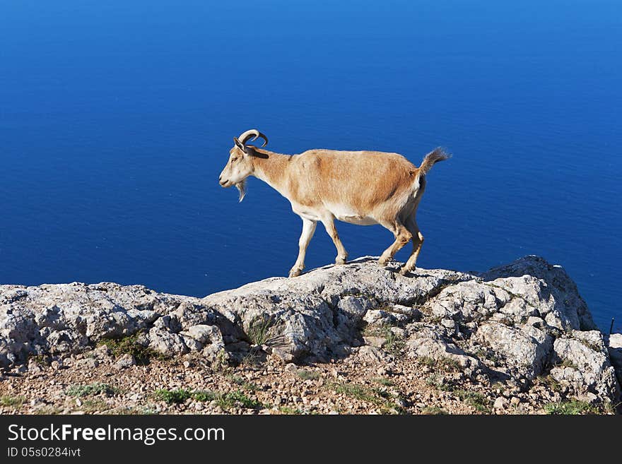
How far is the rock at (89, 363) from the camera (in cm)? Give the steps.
Opposite edges: (77, 363), (99, 362)
Physical span ≈ 33.2 cm
Span in pixels = √((99 - 77)² + (363 - 362)²) = 22 px
Focal length ≈ 750 px
Depth = focal length × physical span / span in pixels = 750 × 33.2 / 22 = 1131.8 cm
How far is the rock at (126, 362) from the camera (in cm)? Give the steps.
Opposite edges: (115, 363), (135, 363)
Physical span ≈ 30.8 cm
Span in pixels = 135 - 115 = 20 px
Depth = focal length × physical span / span in pixels = 750 × 30.8 / 20 = 1155.0 cm
